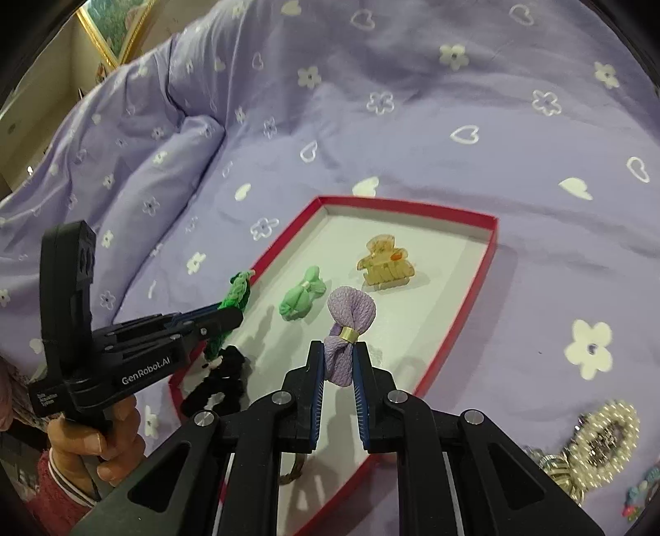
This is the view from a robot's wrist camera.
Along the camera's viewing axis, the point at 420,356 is 16 cm out.
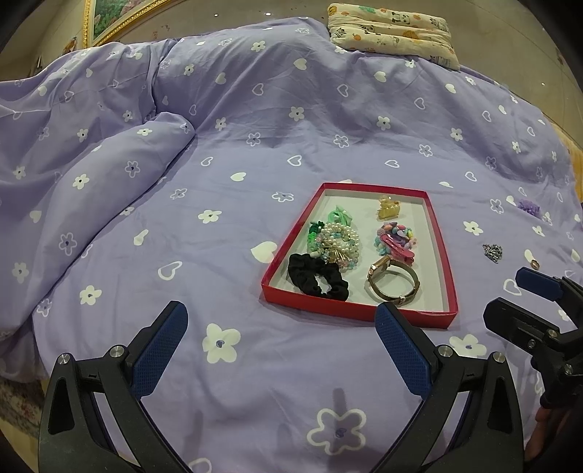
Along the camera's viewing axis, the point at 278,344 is 20 cm out.
